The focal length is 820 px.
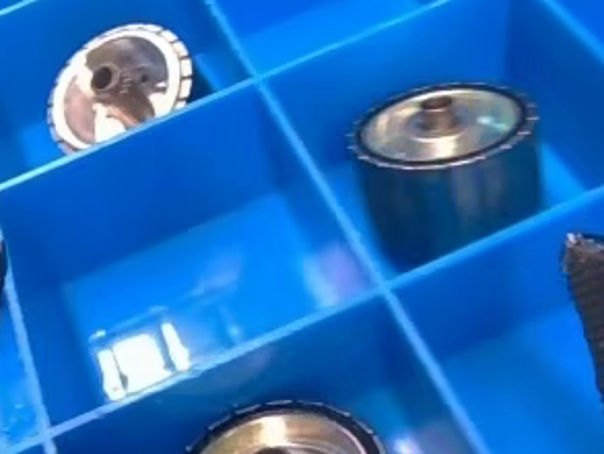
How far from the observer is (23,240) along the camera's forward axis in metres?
0.150

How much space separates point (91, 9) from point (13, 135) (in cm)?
3.4

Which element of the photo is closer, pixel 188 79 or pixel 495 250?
pixel 495 250

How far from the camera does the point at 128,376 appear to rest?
0.505ft

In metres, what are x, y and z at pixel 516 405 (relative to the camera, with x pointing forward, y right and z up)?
(0.144, 0.035, -0.030)

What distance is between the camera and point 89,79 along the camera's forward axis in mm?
167

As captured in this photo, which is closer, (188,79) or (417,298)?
(417,298)

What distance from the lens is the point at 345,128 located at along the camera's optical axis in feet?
0.550

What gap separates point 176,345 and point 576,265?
0.079 metres

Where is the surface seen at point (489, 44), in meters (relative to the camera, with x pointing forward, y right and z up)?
(0.168, 0.037, 0.037)

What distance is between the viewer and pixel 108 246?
6.42 inches

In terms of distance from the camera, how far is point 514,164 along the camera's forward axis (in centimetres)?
14.3

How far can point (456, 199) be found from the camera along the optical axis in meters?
0.144

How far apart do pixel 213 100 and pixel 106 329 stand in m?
0.050

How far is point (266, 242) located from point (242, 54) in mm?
38

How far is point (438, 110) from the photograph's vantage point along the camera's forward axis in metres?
0.153

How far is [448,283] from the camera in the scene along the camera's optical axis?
5.21 inches

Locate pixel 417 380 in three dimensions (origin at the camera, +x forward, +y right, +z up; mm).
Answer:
(128, 17, -23)

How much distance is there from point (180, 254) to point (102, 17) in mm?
56

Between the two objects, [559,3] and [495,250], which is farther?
[559,3]

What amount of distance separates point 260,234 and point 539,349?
0.056m
